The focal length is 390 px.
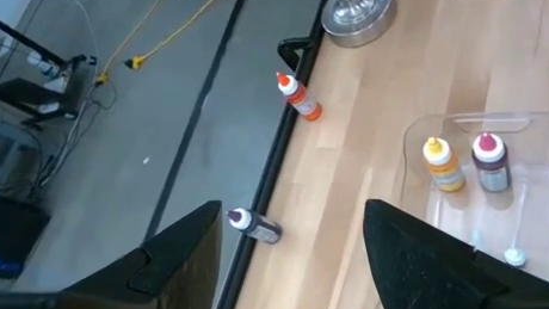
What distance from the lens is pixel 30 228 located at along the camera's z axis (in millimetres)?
2656

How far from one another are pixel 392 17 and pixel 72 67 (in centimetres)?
335.7

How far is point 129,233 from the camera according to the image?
217.5 cm

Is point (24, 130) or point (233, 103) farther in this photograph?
point (24, 130)

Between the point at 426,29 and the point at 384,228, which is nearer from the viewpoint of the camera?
the point at 384,228

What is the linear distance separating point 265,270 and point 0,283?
285.5 cm

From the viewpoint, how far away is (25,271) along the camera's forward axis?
2.571 meters

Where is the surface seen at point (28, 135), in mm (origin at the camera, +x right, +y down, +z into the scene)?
(-2004, -155, 3051)

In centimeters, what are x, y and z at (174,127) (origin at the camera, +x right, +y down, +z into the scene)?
(-61.6, -16.9, 236.5)

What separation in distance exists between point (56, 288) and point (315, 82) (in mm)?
2339

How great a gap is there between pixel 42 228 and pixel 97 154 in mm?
673

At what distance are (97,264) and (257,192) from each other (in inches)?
77.16

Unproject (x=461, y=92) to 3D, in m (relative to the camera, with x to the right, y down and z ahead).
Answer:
(0.263, -0.087, 0.551)

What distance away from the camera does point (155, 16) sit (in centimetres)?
310.4

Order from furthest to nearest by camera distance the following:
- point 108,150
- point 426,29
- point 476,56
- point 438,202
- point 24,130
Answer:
point 24,130, point 108,150, point 426,29, point 476,56, point 438,202

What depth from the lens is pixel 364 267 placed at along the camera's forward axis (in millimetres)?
519

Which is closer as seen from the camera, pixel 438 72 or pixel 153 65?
pixel 438 72

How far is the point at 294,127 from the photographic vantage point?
2.232 ft

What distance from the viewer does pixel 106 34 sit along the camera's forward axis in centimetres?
345.0

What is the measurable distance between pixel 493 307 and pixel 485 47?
0.595 meters

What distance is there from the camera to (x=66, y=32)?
3.924 meters

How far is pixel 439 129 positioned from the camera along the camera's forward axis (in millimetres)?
543

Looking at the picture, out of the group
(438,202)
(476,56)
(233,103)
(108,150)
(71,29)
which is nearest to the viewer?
(438,202)
